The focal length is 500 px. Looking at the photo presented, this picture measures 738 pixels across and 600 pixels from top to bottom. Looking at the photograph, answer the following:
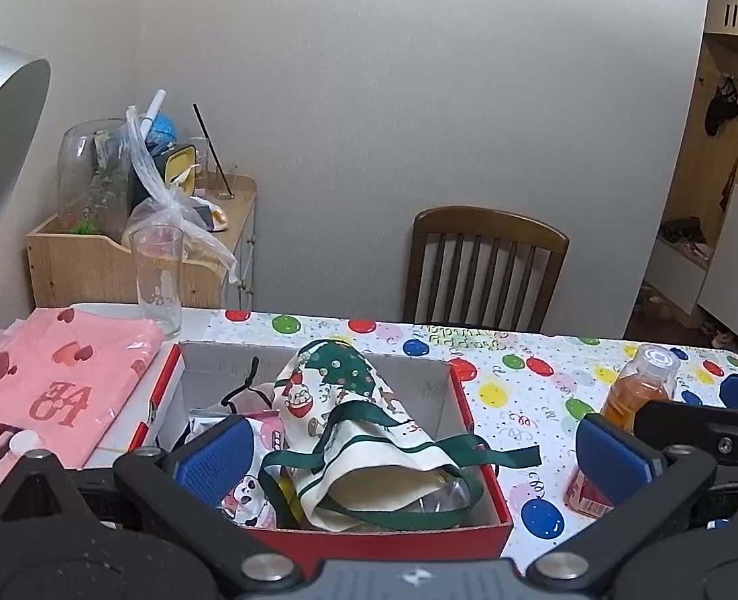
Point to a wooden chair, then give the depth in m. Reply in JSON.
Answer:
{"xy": [485, 265], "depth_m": 1.451}

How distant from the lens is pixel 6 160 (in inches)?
8.84

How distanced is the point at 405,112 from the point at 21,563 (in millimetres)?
1316

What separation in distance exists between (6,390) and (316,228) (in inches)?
38.21

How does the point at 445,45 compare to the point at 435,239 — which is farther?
the point at 435,239

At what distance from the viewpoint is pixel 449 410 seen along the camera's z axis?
483 millimetres

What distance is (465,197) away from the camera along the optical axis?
137.0cm

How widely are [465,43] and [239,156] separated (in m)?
0.66

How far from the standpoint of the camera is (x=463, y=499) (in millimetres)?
353

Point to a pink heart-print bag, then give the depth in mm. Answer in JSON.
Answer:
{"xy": [52, 389], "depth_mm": 503}

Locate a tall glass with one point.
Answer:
(157, 278)

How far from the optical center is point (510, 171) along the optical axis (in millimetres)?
1347

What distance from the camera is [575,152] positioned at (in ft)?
4.39

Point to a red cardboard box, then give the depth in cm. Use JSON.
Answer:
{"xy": [492, 517], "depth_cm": 34.0}

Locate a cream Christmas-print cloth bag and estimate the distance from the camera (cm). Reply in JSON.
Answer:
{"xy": [347, 423], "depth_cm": 36.4}

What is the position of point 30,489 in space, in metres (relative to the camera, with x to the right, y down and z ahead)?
(-0.068, 0.037, 0.077)

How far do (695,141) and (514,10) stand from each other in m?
2.46

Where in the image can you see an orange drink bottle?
[639, 392]

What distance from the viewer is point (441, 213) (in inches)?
52.87

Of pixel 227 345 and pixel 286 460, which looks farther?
pixel 227 345

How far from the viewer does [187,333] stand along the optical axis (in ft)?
2.23

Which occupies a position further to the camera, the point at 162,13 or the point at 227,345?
the point at 162,13

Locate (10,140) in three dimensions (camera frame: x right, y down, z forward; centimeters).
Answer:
(-20.3, -8.7, 21.8)
